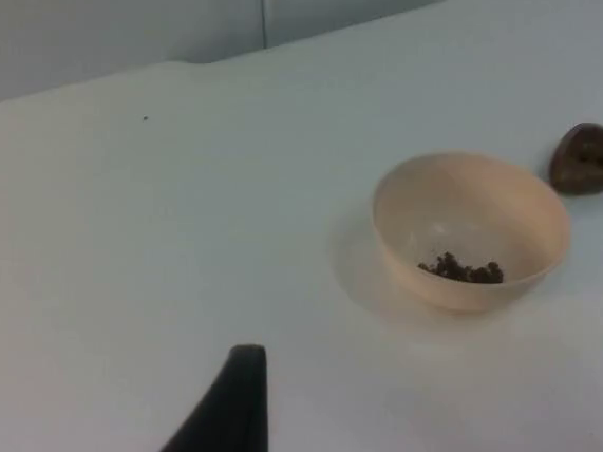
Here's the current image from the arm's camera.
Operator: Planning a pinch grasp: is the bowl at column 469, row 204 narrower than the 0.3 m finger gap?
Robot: Yes.
